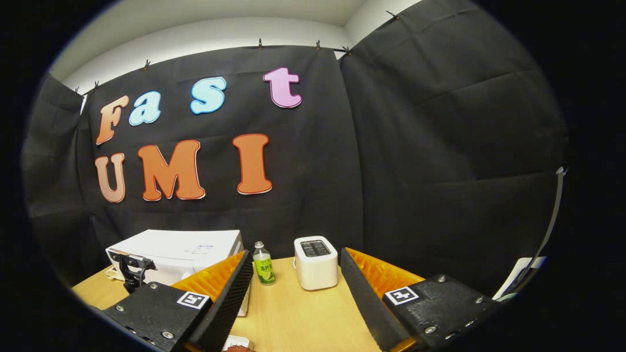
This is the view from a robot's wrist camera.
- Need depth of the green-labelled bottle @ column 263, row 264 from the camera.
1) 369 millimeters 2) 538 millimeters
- 2) 538 millimeters
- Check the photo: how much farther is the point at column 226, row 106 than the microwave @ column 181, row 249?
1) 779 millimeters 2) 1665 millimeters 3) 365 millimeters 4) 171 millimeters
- 3) 365 millimeters
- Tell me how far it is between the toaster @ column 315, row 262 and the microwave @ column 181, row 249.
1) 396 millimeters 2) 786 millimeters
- 1) 396 millimeters
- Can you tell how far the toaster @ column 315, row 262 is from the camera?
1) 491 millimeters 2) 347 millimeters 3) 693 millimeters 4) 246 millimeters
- 1) 491 millimeters
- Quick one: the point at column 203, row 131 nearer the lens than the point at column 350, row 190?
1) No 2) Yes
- 2) Yes
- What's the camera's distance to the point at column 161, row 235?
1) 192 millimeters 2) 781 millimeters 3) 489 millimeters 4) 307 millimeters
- 3) 489 millimeters
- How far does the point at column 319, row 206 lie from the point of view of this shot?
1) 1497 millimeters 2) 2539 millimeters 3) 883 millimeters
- 3) 883 millimeters
